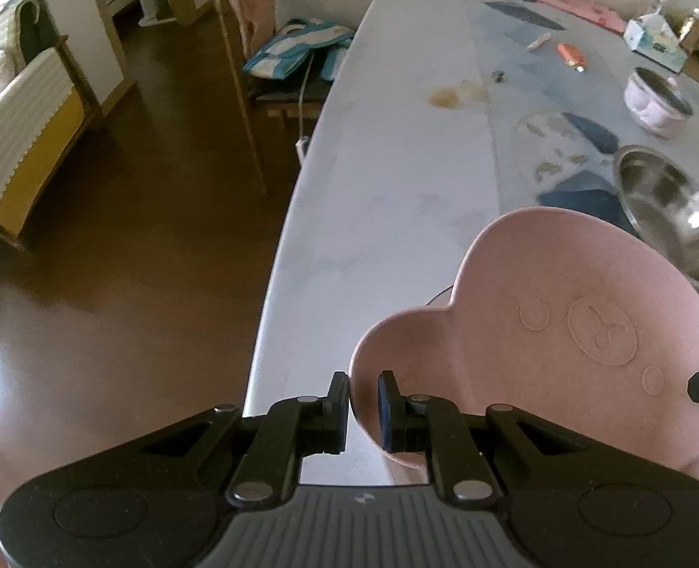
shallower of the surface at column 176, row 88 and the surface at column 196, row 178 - the surface at column 196, row 178
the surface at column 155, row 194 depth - 1.30 metres
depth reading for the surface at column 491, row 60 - 0.47 metres
